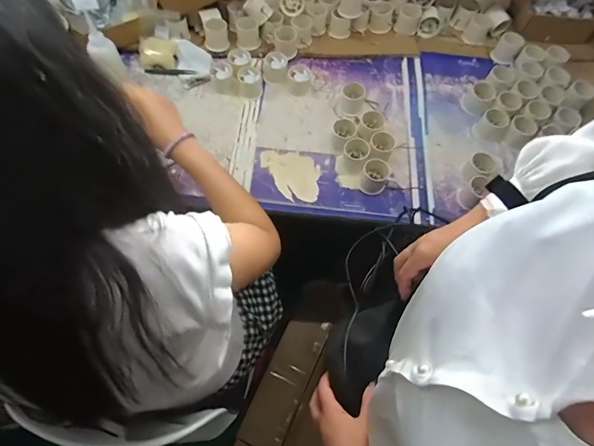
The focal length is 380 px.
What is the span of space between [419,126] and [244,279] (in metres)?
0.547

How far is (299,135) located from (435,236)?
43.5 cm

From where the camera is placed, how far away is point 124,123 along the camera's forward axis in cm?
35.2

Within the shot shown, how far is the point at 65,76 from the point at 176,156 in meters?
0.297

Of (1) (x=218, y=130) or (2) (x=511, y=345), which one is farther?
(1) (x=218, y=130)

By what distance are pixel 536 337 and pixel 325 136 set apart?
25.65 inches

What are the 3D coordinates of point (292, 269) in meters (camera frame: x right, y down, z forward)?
(-0.015, 0.138, 1.138)

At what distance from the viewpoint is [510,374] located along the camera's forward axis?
230 millimetres

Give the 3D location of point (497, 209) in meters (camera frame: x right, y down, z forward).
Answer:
(0.226, -0.015, 0.435)

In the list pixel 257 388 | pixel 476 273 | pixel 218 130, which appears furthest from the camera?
pixel 257 388

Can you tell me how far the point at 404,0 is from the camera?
94.5 centimetres

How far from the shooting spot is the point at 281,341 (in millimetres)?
1118

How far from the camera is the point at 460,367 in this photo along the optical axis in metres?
0.249

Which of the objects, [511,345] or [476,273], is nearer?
[511,345]

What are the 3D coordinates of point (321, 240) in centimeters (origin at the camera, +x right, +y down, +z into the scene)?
(6.8, 4.9, 107.0)

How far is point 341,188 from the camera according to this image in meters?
0.772

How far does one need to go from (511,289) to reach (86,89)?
0.354m

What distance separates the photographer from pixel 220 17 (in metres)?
0.881

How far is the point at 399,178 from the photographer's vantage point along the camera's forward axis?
79.1 cm

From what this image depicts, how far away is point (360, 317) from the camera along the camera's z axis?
542 millimetres

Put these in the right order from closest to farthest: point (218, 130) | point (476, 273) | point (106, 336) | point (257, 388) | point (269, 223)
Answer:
point (476, 273) < point (106, 336) < point (269, 223) < point (218, 130) < point (257, 388)

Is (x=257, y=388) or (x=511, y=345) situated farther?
(x=257, y=388)

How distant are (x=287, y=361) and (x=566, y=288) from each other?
3.186 feet
